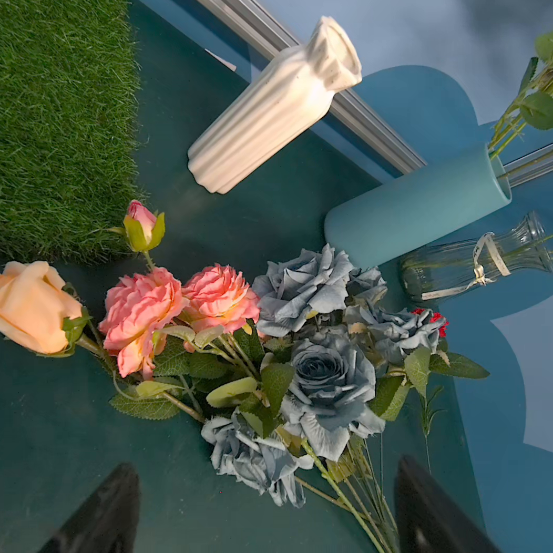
[request] Do you think the white ribbed vase or the peach rosebud located at x=22, y=301 is closer to the camera?
[reply] The peach rosebud is in front.
[request] Compute the real length of the white ribbed vase.
[reply] It comes to about 17.5 centimeters.
[request] Straight-line distance, the peach rosebud located at x=22, y=301 to the white ribbed vase located at x=288, y=98?
[reply] 21.9 centimeters or so.
